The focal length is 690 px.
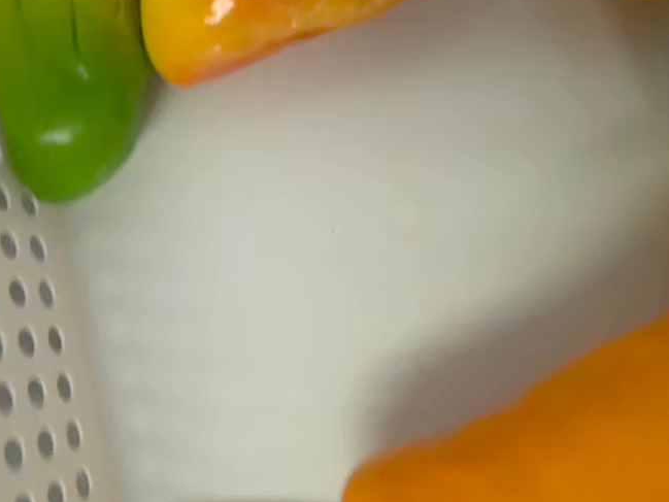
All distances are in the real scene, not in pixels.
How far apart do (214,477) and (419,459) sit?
77 mm

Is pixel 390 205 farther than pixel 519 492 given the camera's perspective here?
Yes

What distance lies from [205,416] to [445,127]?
0.11 m

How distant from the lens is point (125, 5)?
0.690ft

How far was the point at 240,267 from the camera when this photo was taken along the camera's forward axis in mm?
226

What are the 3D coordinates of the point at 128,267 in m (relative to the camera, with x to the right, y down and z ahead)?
(-0.073, 0.005, 0.233)

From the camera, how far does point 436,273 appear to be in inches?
8.53

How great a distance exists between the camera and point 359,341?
218 millimetres

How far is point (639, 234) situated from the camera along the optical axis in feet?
0.69

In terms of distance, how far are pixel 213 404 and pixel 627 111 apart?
14.8 centimetres

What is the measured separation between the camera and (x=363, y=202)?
0.22 metres

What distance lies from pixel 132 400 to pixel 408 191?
0.11 meters

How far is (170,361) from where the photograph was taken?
0.747 feet

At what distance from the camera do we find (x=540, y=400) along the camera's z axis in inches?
6.87

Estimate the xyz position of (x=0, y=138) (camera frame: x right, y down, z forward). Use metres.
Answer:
(-0.111, -0.035, 0.215)

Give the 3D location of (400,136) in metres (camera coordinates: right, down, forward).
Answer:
(0.018, -0.033, 0.222)

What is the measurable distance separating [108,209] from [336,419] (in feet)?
0.34

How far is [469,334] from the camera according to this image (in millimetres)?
214

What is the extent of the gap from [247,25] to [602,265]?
0.12 m
